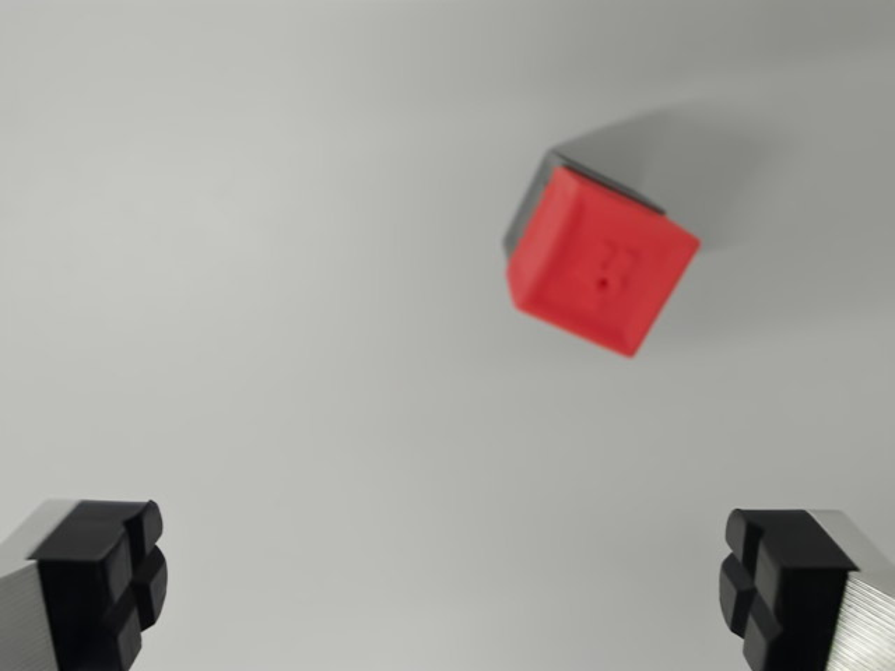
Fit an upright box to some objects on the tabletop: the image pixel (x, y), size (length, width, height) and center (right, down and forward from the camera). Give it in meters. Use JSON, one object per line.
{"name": "red cube", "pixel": [592, 257], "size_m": [0.059, 0.058, 0.106], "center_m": [0.061, -0.044, 0.326]}

